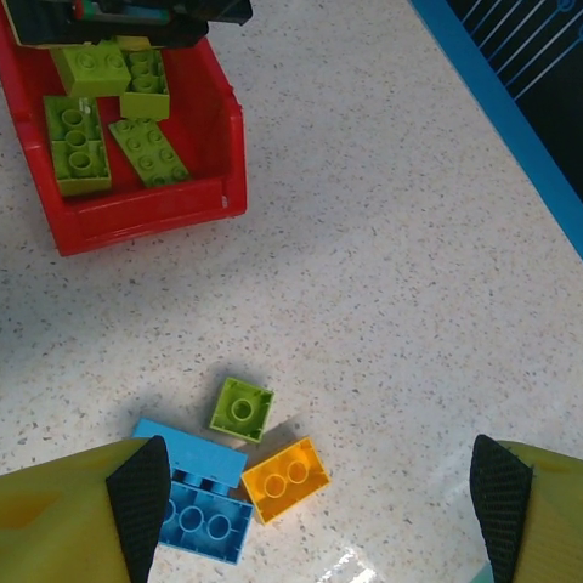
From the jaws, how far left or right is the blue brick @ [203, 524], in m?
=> 0.065 m to the left
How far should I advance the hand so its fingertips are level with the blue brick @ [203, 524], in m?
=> 0.105 m
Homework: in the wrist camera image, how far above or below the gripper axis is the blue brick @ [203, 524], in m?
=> 0.161 m down
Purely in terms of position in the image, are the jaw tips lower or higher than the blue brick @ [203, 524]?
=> higher
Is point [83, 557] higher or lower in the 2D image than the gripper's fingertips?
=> lower
